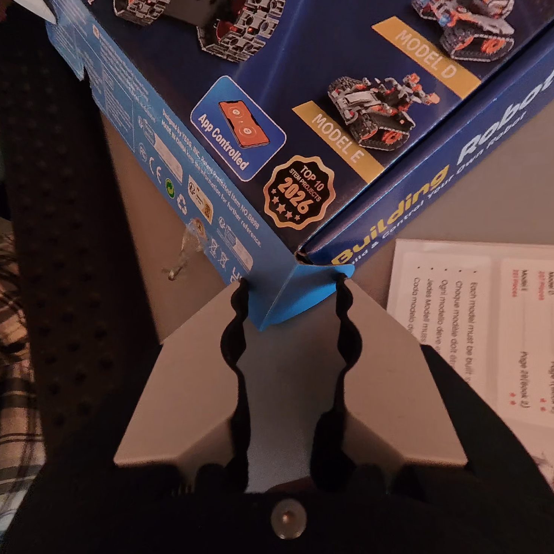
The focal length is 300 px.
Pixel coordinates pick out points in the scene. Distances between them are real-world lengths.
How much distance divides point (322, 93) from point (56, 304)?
0.223 metres

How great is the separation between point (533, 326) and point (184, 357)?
14.4 cm

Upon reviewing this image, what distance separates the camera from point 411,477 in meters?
0.056

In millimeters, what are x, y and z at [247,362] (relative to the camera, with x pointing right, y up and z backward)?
(-18, -54, -182)

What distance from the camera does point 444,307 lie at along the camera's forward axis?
142mm

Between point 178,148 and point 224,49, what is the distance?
0.167 ft

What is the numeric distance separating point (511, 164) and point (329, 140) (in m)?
0.100

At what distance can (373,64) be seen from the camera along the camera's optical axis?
0.434 feet

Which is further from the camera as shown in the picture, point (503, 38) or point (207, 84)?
point (207, 84)

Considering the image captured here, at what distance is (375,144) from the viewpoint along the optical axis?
12.3 cm

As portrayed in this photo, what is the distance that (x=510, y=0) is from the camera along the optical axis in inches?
4.75

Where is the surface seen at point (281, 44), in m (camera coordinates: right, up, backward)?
(0.003, 0.103, -0.150)

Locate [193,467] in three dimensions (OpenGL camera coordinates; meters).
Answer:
(-0.017, -0.041, -0.061)

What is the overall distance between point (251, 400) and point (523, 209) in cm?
17.5

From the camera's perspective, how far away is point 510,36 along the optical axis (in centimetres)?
11.7

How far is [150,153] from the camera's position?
0.212 metres

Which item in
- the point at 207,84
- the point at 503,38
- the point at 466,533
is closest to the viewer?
the point at 466,533

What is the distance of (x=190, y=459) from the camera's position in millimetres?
60

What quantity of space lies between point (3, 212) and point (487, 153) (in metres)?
0.669

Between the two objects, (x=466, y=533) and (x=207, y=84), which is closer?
(x=466, y=533)

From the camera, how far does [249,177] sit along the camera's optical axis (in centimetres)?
13.8

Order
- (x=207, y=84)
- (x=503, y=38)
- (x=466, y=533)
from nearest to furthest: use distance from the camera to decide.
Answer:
(x=466, y=533) < (x=503, y=38) < (x=207, y=84)

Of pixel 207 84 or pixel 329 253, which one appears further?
pixel 207 84
